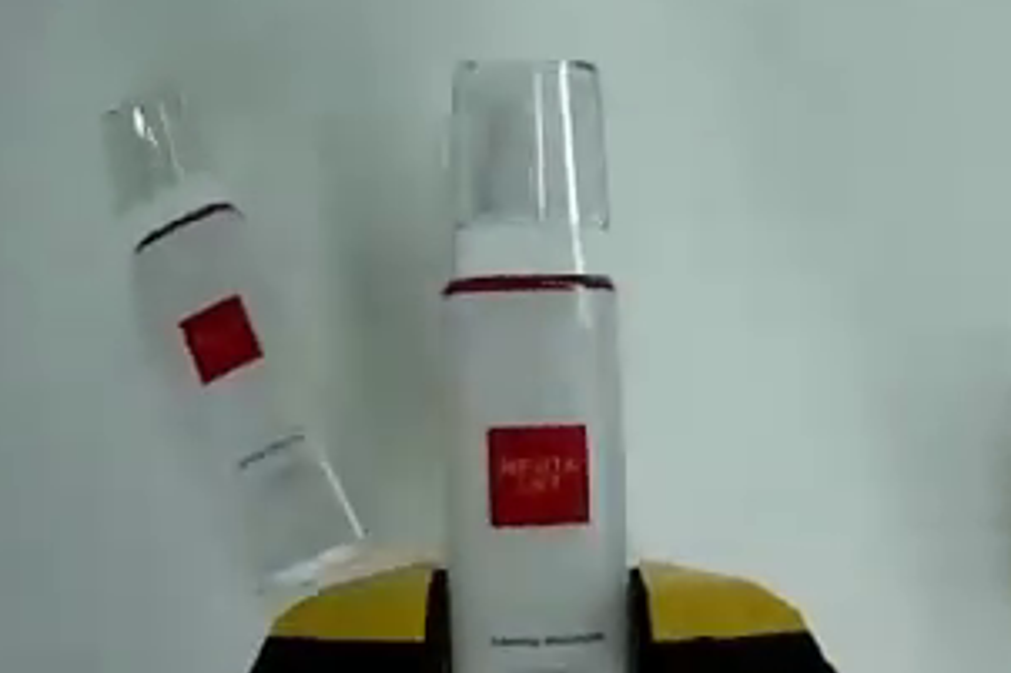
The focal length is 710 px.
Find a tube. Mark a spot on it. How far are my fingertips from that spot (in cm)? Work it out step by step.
Where the fingertips would meet: at (597, 550), depth ≈ 12.8 cm
Tube: at (527, 306), depth ≈ 10.9 cm
Forward = object depth − fingertip depth = 10.9 − 12.8 = -1.9 cm
Right of the fingertips ≈ -1.3 cm
Down from the fingertips ≈ -4.8 cm
Distance = √(forward² + right² + down²) = √((-1.9)² + (-1.3)² + (-4.8)²) = 5.3 cm
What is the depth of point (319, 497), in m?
0.127
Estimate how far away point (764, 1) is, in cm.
22.7
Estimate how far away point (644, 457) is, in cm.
16.6
